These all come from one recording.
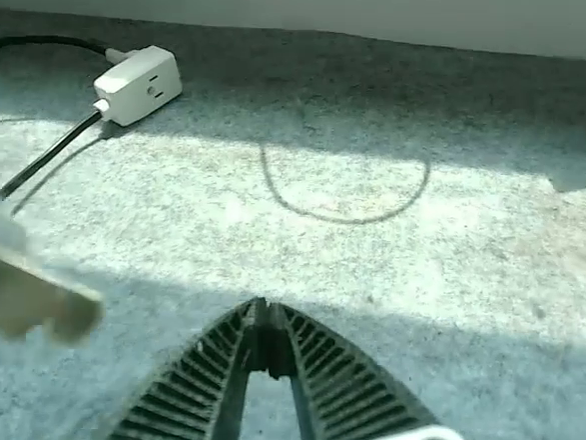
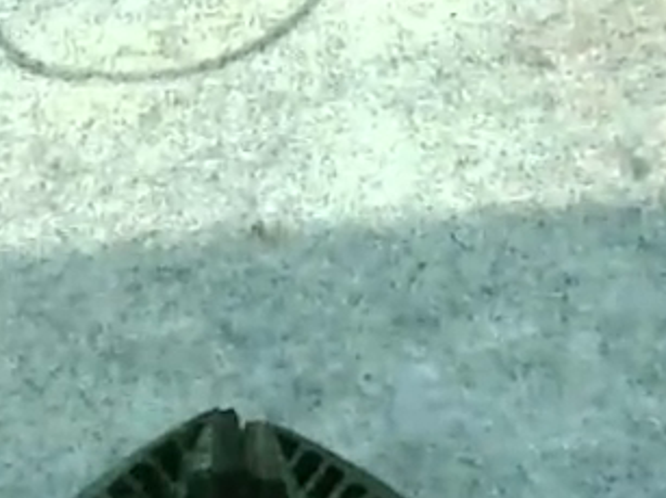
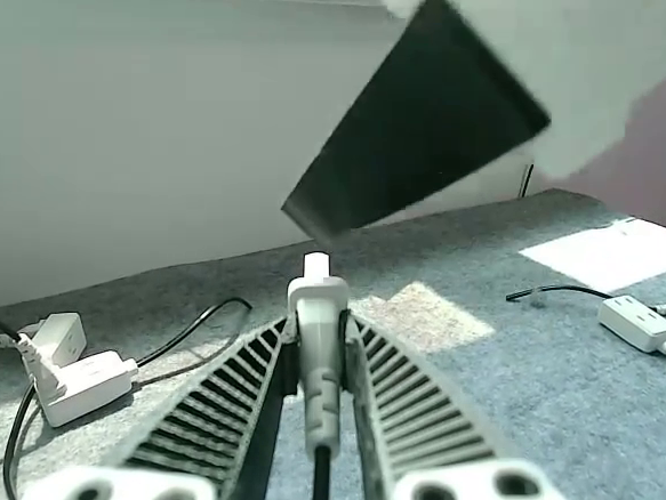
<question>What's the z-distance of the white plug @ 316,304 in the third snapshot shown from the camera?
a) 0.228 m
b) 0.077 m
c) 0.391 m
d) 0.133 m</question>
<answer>d) 0.133 m</answer>
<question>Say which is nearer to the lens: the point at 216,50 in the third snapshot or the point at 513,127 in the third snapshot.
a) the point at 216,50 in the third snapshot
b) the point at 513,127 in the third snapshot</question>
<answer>b) the point at 513,127 in the third snapshot</answer>
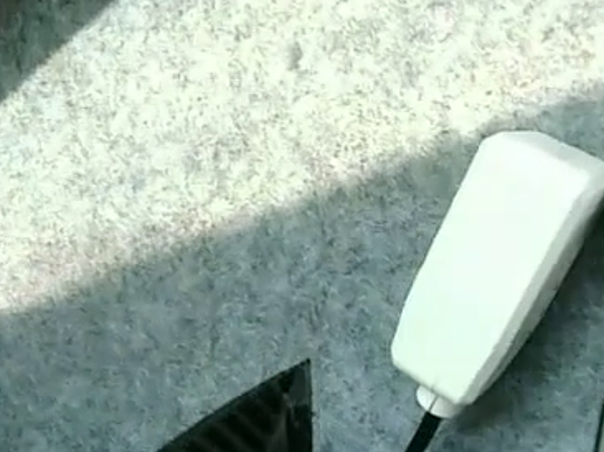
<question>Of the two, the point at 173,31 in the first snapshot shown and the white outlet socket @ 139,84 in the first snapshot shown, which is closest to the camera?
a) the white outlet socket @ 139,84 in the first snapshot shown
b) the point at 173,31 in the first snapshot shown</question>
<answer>a) the white outlet socket @ 139,84 in the first snapshot shown</answer>
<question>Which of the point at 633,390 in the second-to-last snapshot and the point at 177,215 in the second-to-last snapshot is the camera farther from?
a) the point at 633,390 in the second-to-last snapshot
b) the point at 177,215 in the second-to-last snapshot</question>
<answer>b) the point at 177,215 in the second-to-last snapshot</answer>
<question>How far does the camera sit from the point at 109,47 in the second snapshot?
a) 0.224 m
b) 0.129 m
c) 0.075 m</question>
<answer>a) 0.224 m</answer>
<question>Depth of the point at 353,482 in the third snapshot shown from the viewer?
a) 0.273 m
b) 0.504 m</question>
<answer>a) 0.273 m</answer>
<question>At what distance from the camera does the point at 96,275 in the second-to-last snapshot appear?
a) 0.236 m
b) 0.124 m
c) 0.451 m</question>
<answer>c) 0.451 m</answer>
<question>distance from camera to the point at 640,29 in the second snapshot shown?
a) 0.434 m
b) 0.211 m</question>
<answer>b) 0.211 m</answer>
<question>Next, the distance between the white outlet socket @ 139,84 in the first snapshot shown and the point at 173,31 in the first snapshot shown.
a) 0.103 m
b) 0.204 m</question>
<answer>a) 0.103 m</answer>
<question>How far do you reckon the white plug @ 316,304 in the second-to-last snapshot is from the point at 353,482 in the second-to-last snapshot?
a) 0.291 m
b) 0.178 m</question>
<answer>b) 0.178 m</answer>
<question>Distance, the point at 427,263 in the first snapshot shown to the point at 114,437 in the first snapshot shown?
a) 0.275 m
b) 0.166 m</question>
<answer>b) 0.166 m</answer>
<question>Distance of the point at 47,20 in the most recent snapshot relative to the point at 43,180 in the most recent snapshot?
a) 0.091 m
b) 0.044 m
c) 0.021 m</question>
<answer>b) 0.044 m</answer>
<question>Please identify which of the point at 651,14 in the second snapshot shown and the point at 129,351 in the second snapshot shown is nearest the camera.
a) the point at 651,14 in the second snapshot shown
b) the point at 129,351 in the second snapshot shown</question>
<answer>b) the point at 129,351 in the second snapshot shown</answer>
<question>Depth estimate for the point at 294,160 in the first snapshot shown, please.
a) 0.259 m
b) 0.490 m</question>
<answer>a) 0.259 m</answer>
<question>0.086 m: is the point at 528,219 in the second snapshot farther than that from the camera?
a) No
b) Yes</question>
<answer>b) Yes</answer>
